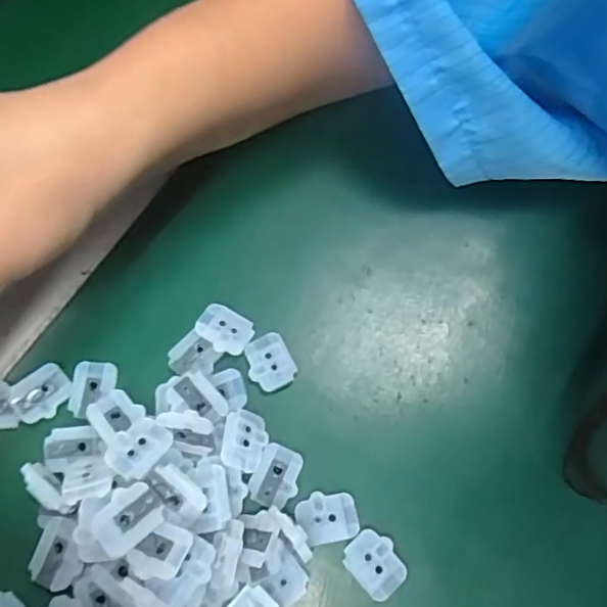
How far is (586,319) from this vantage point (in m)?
0.234

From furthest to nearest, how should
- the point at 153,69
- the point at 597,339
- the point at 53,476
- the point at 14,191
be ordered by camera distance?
1. the point at 597,339
2. the point at 53,476
3. the point at 153,69
4. the point at 14,191

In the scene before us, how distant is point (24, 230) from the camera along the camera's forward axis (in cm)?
16.1

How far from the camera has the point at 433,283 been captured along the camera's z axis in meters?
0.239

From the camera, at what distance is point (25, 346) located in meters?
0.229

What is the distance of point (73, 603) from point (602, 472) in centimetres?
19.2

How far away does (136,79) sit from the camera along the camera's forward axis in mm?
179

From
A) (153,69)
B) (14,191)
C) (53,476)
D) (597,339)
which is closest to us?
(14,191)

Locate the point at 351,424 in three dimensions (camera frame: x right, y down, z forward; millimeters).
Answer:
(18, 47, 222)

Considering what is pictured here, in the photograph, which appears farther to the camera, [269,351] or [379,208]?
[379,208]

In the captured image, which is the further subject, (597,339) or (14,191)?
(597,339)

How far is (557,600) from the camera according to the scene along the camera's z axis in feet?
0.656

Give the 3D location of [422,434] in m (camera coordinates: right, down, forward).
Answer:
(0.046, 0.050, 0.222)

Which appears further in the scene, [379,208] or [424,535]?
[379,208]

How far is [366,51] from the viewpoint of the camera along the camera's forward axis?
20.9cm

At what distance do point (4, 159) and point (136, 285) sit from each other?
9.1 centimetres

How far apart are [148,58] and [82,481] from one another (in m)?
0.140

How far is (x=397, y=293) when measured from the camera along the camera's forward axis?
0.781 feet

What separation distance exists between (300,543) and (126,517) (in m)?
0.057

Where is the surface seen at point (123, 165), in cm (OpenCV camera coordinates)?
(-5.4, -4.2, 17.4)

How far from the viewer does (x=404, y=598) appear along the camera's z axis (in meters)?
0.200

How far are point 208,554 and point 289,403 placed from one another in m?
0.060

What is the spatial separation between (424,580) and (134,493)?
4.13 inches
